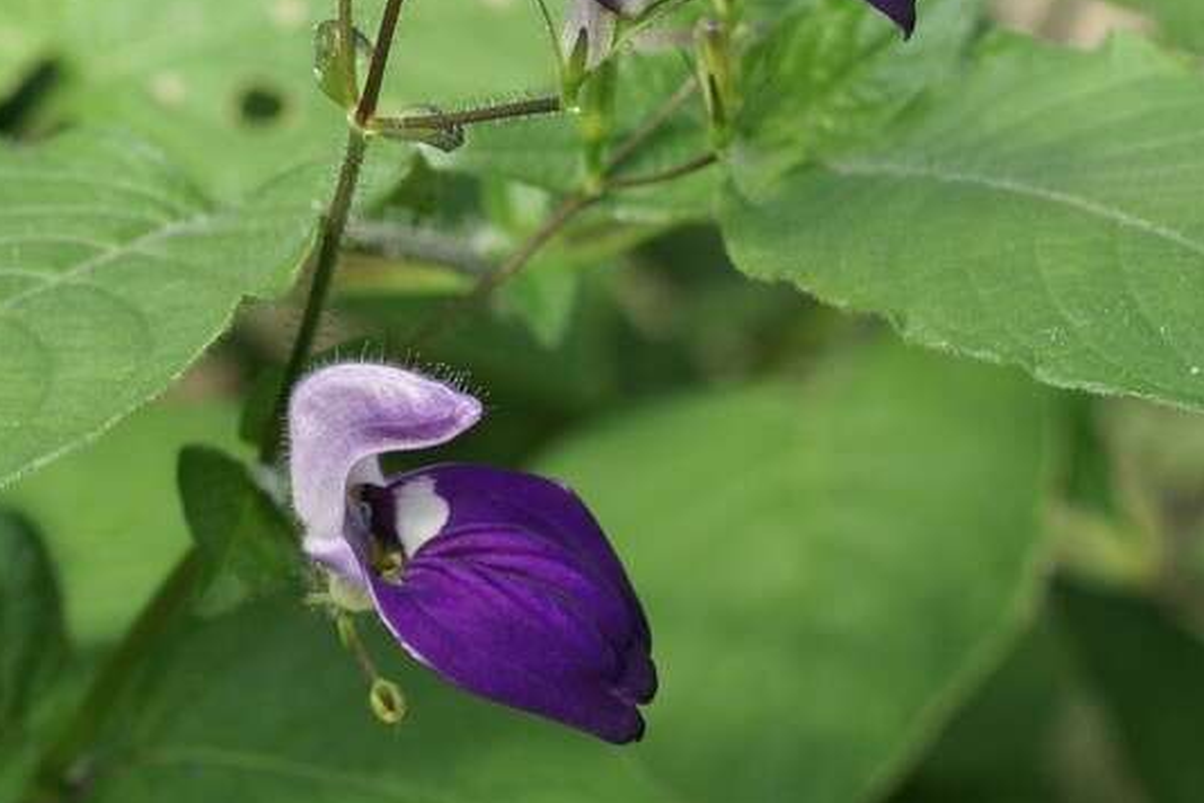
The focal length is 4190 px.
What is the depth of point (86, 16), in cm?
56.2
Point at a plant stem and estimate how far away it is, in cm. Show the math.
Position in the image: (316, 287)
Opposite edges: (267, 461), (361, 131)
Apparent size = sqrt((361 - 267)^2 + (461 - 131)^2) = 343 px
Actual size: about 3.0 cm
Distance = focal length * actual size / apparent size = 4190 * 3.0 / 343 = 36.6 cm
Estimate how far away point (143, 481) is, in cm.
53.9
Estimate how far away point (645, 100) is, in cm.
41.0
